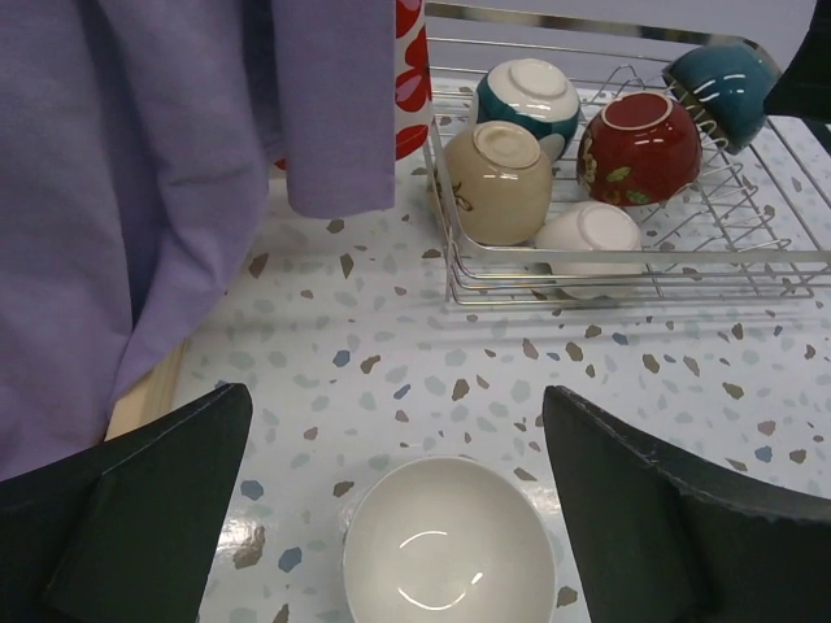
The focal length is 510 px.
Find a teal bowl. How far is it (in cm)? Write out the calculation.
Position in the image: (722, 83)
Opposite edges: (697, 48), (761, 126)
Apparent size = sqrt((761 - 697)^2 + (126 - 48)^2) = 101 px
Real size: about 10.3 cm
Depth = focal length * real size / apparent size = 510 * 10.3 / 101 = 52.0 cm
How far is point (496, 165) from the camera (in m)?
0.412
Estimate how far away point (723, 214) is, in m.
0.569
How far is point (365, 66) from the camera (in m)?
0.240
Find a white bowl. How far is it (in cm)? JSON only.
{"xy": [448, 545], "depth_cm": 33.6}
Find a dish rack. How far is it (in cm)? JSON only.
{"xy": [725, 256], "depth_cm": 41.2}
